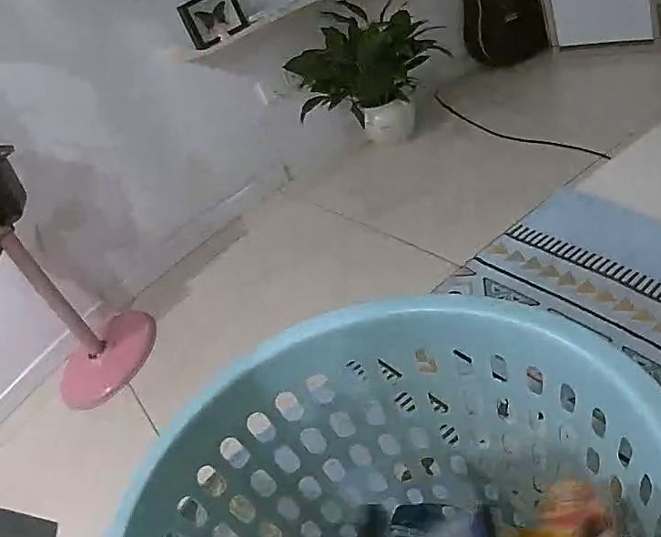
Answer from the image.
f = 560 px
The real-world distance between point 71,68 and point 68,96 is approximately 0.08 m.
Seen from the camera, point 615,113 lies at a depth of 1.69 m.
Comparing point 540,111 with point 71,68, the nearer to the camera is point 71,68.
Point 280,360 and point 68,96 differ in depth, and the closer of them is point 280,360.
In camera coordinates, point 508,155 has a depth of 1.67 m.
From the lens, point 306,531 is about 0.34 m away.
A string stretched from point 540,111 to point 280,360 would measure 1.82 m.
